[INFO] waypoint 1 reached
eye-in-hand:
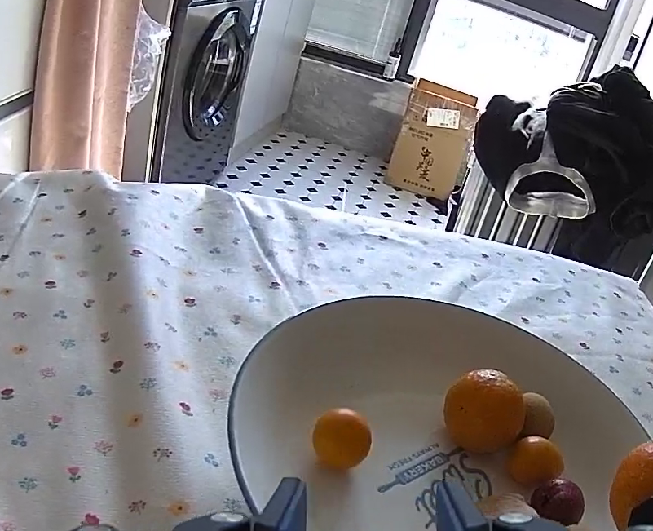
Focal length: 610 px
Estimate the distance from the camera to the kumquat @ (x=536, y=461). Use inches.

10.1 inches

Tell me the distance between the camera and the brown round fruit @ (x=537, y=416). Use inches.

10.9 inches

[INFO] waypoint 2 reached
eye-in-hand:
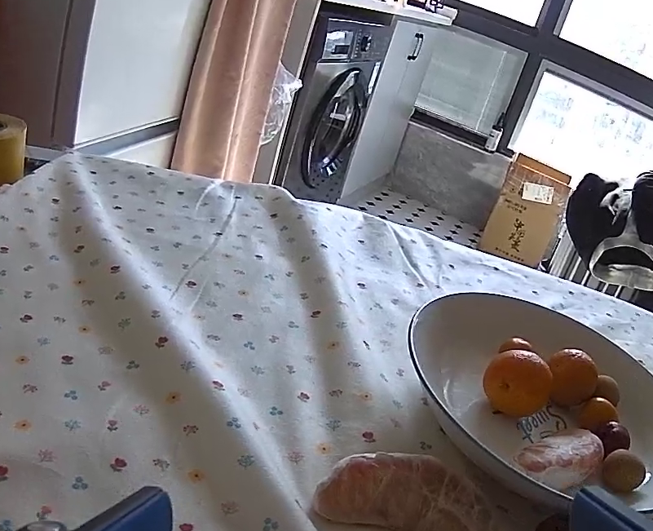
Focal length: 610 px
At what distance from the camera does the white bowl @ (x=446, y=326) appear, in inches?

15.6 inches

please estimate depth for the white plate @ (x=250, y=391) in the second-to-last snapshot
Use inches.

9.3 inches

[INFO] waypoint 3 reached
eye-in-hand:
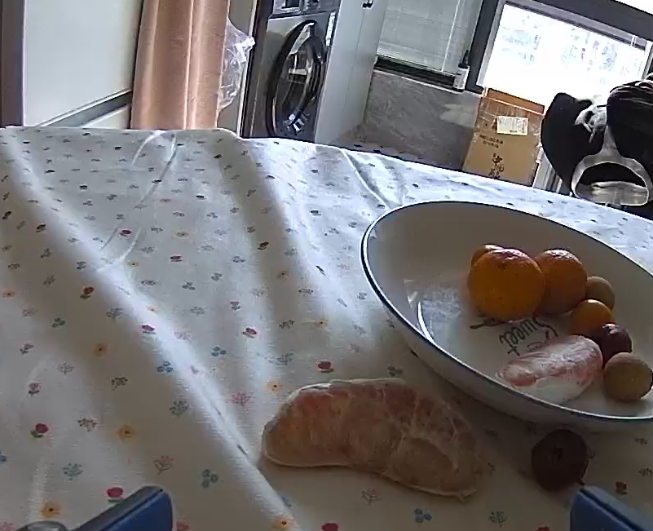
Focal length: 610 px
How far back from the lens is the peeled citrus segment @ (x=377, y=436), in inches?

9.3 inches

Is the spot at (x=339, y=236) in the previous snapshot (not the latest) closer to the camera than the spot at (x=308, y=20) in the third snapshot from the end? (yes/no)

yes

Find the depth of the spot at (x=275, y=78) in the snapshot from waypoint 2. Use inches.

58.9 inches

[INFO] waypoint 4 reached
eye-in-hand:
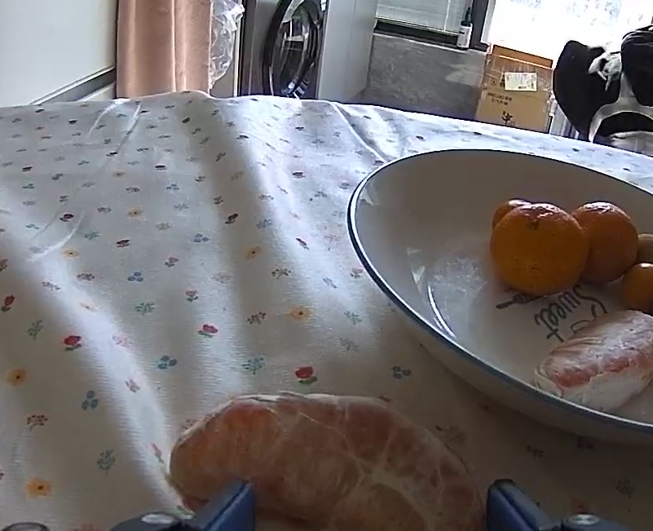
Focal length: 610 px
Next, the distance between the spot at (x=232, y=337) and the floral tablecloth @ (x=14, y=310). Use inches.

3.5 inches

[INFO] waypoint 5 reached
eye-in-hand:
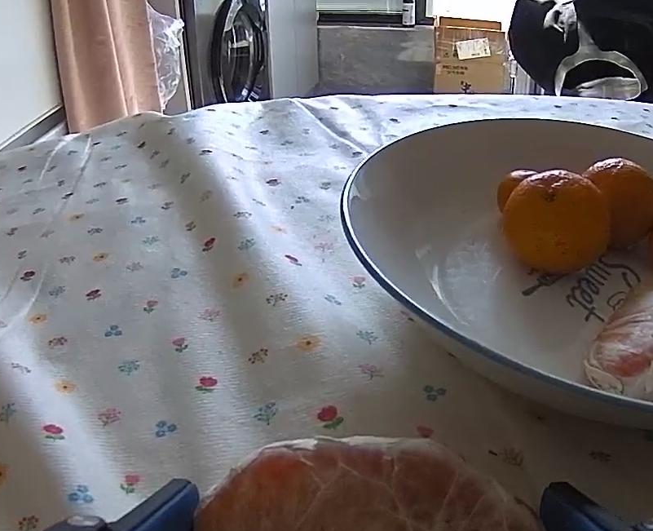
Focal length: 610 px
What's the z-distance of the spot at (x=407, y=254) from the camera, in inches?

8.8 inches

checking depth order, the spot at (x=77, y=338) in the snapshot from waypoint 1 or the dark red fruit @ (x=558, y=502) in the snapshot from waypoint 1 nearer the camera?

the dark red fruit @ (x=558, y=502) in the snapshot from waypoint 1

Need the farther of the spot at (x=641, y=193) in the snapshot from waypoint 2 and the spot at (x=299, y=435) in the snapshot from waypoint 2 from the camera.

the spot at (x=641, y=193) in the snapshot from waypoint 2

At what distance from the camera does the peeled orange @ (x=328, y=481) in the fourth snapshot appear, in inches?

6.0 inches

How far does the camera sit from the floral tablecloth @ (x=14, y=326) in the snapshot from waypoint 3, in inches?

10.8 inches

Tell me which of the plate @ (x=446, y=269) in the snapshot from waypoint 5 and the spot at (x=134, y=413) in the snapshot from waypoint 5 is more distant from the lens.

the plate @ (x=446, y=269) in the snapshot from waypoint 5

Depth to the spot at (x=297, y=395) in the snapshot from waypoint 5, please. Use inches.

7.3 inches

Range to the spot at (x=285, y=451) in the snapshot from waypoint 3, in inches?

9.0 inches

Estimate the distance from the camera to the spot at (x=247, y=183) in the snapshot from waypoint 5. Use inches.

12.5 inches

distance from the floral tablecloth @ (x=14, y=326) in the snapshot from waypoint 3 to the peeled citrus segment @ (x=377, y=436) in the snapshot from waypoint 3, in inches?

7.3 inches

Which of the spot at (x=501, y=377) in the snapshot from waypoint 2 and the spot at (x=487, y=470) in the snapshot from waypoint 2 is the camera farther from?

the spot at (x=501, y=377) in the snapshot from waypoint 2

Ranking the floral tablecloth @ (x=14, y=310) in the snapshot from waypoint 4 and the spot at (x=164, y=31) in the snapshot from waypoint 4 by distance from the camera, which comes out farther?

the spot at (x=164, y=31) in the snapshot from waypoint 4

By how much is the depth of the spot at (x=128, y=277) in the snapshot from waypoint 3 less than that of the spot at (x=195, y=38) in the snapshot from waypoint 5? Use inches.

47.4 inches

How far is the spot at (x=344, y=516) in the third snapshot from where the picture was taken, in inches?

8.4 inches

